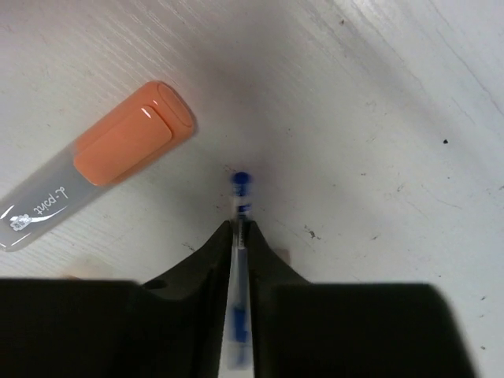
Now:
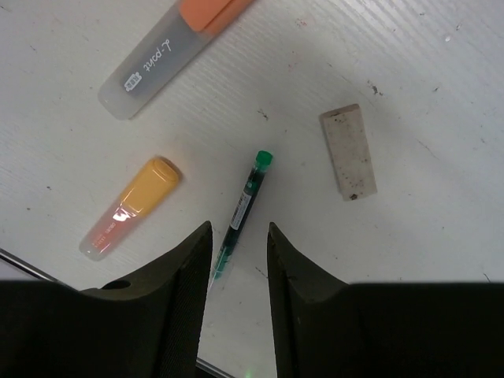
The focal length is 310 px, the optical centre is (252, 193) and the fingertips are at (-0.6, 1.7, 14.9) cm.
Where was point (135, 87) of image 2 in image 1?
[25, 228]
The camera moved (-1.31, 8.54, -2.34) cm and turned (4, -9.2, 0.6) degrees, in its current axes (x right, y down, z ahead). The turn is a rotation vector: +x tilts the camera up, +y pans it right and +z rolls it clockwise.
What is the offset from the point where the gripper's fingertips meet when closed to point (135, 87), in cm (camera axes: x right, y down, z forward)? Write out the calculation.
Same point in image 1: (25, 228)
Lens distortion: small
With the camera's turn undone = (25, 228) rotated by (-4, 9.2, -0.6) degrees = (93, 248)
Shift in y = 248 - 87 = 161 px
Pixels from centre = 248 - 193 = 55 px
Depth = (focal length · move down - pixels from centre · move ahead) / shift = (310 · 8.54 - 55 · (-2.34)) / 161 = (2647.4 - (-128.7)) / 161 = 2776.1 / 161 = 17.2 cm
Right of the camera = (x - centre x) · depth / focal length = (135 - 252) · 17.2 / 310 = -6.5 cm
Down from the camera = (y - centre y) · depth / focal length = (87 - 193) · 17.2 / 310 = -5.9 cm
Offset = (right, down, depth) - fingertips = (-6.5, -5.9, 17.2) - (-0.6, 1.7, 14.9) = (-5.9, -7.6, 2.3) cm
Is that point where the fingertips would close? no
